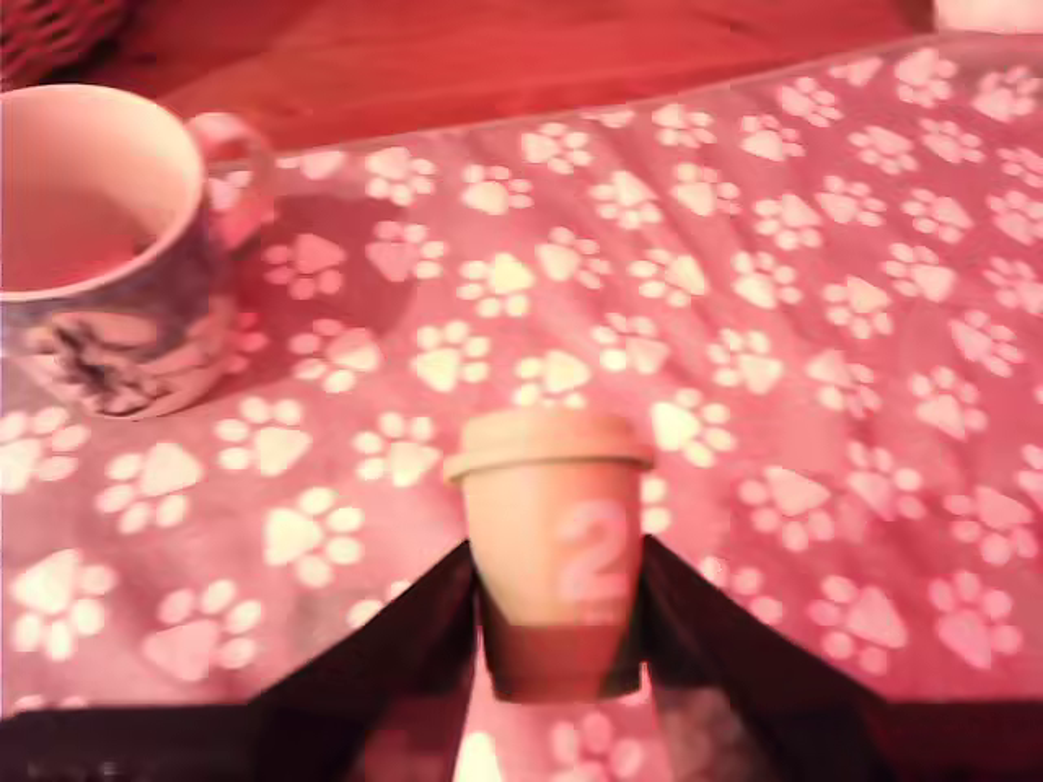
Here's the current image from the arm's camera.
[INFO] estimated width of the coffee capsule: 26mm.
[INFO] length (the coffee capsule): 42mm.
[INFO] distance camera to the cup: 274mm.
